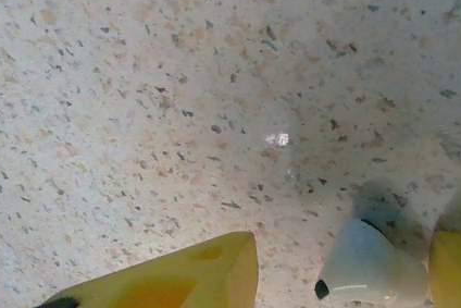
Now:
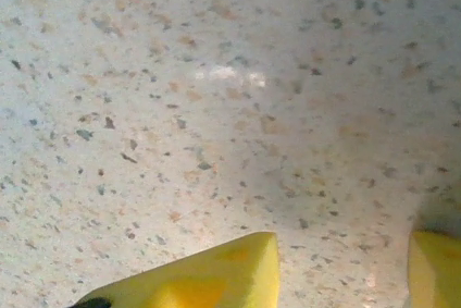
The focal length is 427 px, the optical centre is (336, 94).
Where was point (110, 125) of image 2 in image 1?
[5, 177]
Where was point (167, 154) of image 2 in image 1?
[40, 188]
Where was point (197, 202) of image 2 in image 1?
[72, 223]
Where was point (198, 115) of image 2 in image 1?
[37, 154]
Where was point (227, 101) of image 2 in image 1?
[44, 139]
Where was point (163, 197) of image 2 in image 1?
[55, 224]
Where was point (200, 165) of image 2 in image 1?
[58, 192]
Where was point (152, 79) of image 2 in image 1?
[7, 136]
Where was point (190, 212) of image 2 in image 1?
[73, 232]
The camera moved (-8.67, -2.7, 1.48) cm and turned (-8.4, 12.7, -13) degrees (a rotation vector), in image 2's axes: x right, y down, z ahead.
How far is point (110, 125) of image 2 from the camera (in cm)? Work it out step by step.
Match in image 1: (5, 177)
Lens distortion: too large to triangulate
Estimated depth ≈ 9.8 cm
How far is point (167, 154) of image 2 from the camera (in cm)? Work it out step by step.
Match in image 1: (40, 188)
Lens distortion: small
With the camera's turn undone = (40, 188) rotated by (8.4, -12.7, 13) degrees = (-134, 43)
Parallax in x = -134 - 167 = -301 px
Pixels from centre = -134 - 336 = -470 px
Depth = (focal length * move right - pixels from centre * move ahead) / parallax = (427 * (-8.67) - (-470) * 1.48) / (-301) = (-3702.09 - (-695.6)) / (-301) = -3006.49 / (-301) = 10.0 cm
